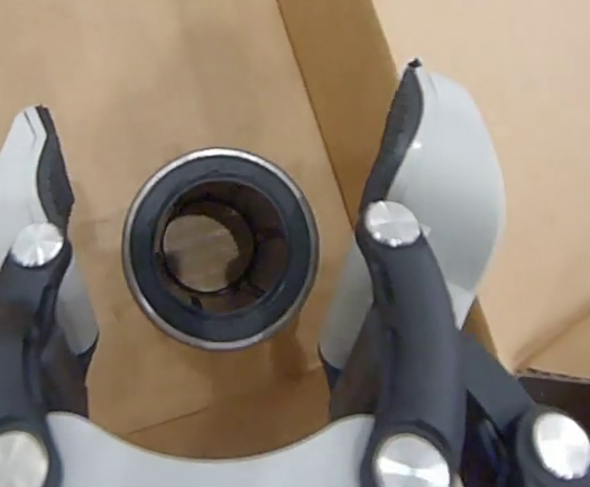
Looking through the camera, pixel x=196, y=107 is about 20.7 centimeters away.
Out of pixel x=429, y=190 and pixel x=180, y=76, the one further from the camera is pixel x=180, y=76.
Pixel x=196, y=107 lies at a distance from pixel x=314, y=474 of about 16.5 centimeters.
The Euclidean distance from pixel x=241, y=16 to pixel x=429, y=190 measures 14.5 centimeters.
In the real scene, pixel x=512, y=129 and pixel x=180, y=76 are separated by 12.4 centimeters, point to point.
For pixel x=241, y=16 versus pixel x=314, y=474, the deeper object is pixel x=241, y=16.
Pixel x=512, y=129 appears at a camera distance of 17.8 centimeters.
